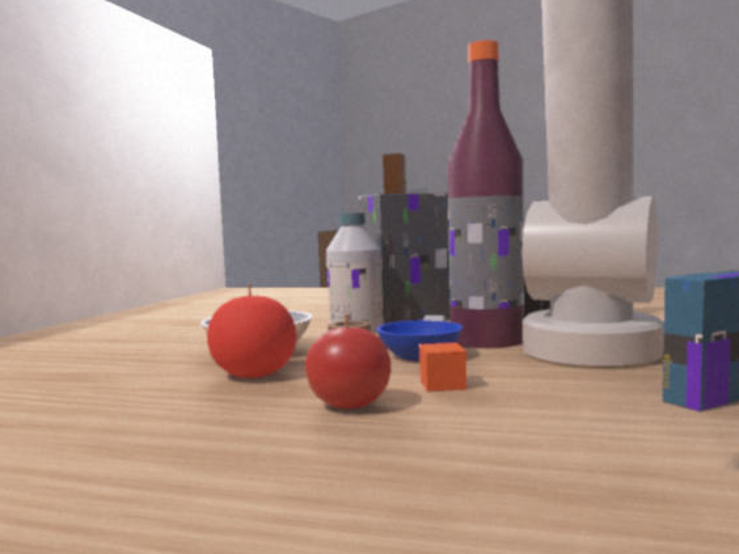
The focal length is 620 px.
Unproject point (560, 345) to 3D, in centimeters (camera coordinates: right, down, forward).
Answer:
(16.4, 5.8, 53.1)

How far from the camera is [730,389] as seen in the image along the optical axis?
0.415 metres

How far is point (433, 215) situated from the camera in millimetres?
776

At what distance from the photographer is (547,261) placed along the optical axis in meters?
0.544

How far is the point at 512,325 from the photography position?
0.619 meters

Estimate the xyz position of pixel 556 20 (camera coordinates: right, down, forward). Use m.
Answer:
(0.153, -0.209, 0.511)

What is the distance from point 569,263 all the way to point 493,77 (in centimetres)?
20.8

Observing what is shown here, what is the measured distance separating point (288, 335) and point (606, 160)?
0.300 meters

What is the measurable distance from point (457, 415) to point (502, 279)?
0.755 ft

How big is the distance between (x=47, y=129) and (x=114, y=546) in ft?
2.498

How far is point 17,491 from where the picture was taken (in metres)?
0.315

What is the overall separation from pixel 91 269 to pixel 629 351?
766mm

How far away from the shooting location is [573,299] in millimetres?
547

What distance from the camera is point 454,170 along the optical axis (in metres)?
0.621

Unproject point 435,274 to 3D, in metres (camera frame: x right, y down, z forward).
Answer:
(0.084, -0.003, 0.784)

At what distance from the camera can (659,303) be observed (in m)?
0.876

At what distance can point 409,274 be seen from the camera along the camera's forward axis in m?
0.769

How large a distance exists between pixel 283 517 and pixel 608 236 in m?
0.367
